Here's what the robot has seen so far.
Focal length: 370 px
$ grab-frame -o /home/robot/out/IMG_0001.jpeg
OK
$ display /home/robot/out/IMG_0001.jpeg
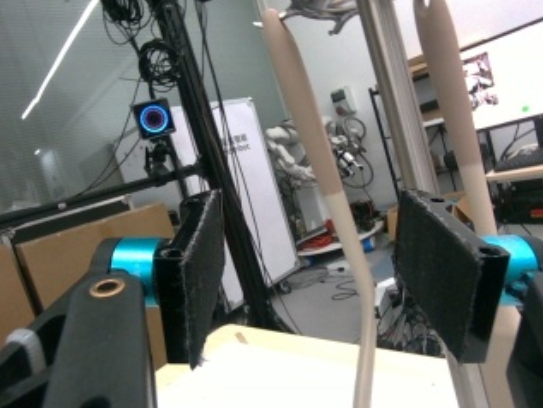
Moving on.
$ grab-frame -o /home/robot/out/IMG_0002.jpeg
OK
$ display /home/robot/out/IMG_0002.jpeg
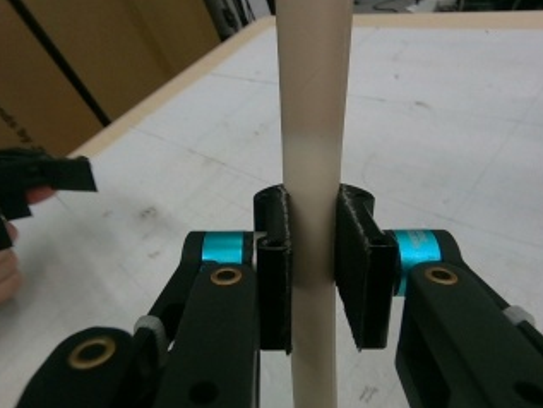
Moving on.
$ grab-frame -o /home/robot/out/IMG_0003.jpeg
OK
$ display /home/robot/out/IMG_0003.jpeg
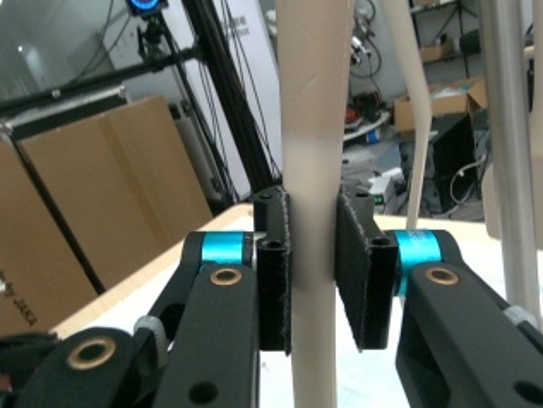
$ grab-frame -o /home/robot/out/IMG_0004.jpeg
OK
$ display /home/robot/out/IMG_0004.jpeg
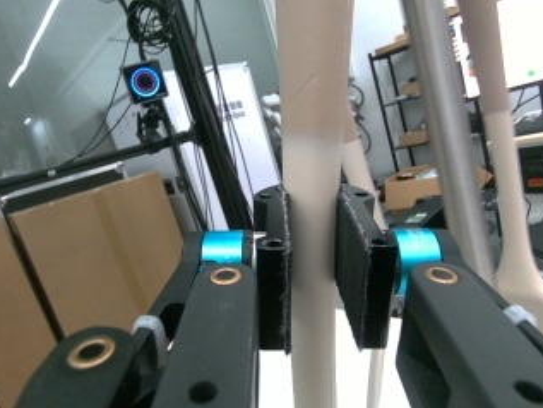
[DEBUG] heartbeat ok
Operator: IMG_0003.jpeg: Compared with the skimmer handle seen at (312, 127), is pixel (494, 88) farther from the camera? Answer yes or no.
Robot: Yes
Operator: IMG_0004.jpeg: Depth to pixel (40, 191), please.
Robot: 1.9 meters
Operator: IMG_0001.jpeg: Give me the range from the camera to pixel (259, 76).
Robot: 3.4 meters
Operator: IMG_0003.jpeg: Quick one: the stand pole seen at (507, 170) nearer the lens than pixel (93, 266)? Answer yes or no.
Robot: Yes
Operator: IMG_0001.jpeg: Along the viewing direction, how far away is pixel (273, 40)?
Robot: 0.2 meters
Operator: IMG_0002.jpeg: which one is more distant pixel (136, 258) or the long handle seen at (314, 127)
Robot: Pixel (136, 258)
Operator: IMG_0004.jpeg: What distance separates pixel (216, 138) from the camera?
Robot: 1.5 meters
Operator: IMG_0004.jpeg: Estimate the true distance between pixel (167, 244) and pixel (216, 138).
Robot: 0.9 meters
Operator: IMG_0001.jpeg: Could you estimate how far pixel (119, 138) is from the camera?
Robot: 2.7 meters
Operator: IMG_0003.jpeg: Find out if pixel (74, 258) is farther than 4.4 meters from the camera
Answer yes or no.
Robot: No
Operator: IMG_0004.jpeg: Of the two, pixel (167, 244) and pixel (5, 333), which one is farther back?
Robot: Pixel (167, 244)
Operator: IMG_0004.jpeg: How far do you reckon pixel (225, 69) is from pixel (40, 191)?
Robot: 1.3 meters
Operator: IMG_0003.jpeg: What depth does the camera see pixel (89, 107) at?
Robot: 2.0 meters
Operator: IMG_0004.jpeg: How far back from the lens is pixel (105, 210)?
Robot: 1.9 meters
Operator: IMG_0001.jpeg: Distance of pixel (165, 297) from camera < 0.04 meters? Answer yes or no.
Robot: No
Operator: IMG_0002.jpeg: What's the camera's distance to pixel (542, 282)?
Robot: 0.2 meters
